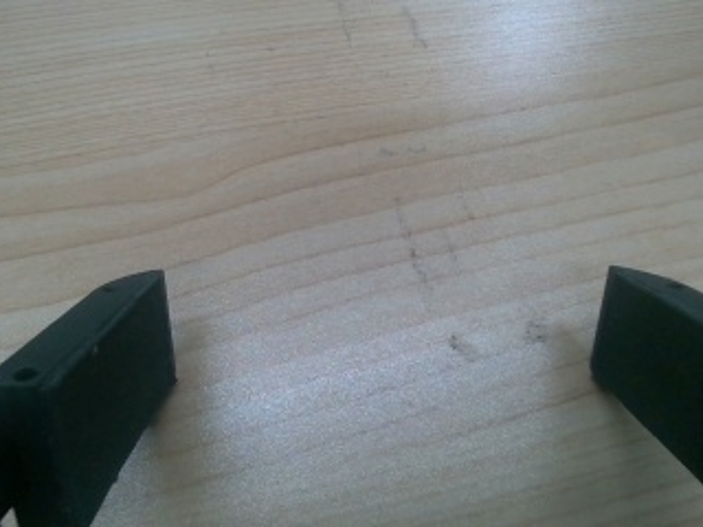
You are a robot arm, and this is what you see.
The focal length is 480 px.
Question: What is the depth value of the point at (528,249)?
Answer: 0.118 m

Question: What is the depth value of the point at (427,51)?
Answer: 0.148 m

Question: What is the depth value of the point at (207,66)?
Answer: 0.142 m

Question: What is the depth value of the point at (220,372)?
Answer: 0.102 m

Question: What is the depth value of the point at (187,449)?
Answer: 0.095 m

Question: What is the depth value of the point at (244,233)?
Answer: 0.117 m

